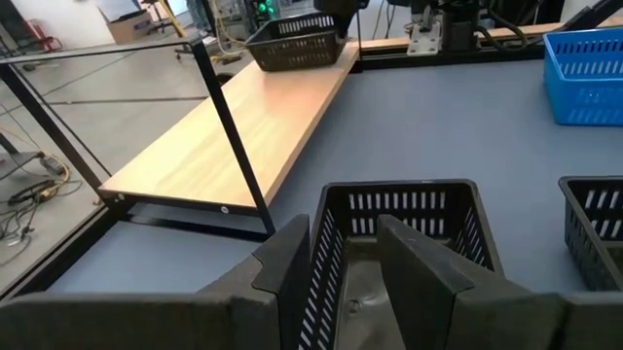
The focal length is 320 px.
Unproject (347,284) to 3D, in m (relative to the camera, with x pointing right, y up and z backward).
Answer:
(0.025, -0.081, -0.239)

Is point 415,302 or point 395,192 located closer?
point 415,302

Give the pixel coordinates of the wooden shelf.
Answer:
[244, 127]

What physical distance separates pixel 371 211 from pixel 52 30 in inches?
219.25

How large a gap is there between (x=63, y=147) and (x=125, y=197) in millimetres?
73

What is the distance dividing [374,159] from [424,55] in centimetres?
27.8

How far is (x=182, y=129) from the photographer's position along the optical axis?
0.405 m

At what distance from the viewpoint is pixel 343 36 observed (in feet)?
1.576

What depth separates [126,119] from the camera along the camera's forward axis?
301.2 cm

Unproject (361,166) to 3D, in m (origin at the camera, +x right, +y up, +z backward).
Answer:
(0.054, 0.013, -0.356)

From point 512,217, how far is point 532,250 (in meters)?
0.035

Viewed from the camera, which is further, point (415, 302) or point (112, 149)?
point (112, 149)

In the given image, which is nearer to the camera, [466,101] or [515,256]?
[515,256]

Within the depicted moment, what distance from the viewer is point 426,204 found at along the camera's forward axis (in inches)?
9.52

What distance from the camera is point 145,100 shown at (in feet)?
10.898

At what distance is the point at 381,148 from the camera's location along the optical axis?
37.6 centimetres

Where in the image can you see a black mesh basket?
(409, 208)

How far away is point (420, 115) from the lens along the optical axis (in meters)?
0.418

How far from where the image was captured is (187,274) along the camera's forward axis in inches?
11.06
